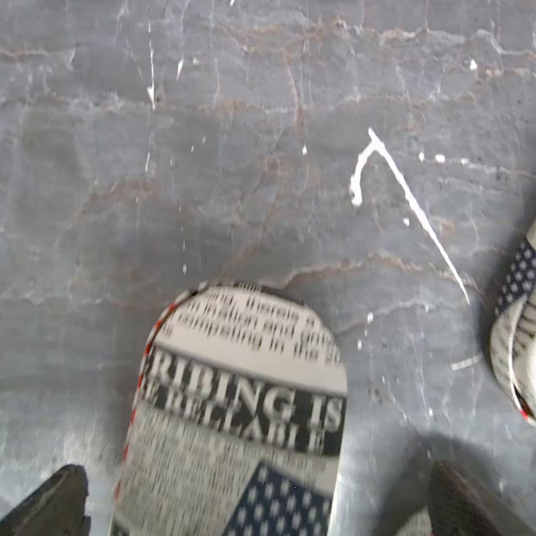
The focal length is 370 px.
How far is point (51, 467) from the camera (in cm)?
12.2
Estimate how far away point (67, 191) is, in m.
0.12
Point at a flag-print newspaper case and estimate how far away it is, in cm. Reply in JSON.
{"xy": [225, 493], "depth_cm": 8.9}
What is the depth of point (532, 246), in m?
0.13
